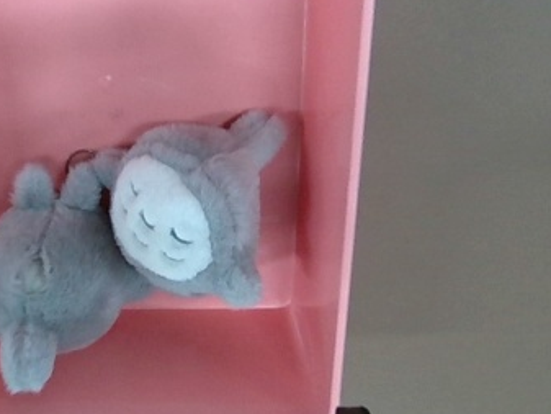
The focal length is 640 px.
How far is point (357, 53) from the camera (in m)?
0.257
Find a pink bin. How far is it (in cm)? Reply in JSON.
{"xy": [345, 89], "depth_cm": 27.5}
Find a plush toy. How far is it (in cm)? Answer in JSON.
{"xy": [129, 251], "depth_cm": 33.0}
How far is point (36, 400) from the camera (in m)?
0.344
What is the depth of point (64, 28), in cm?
34.3
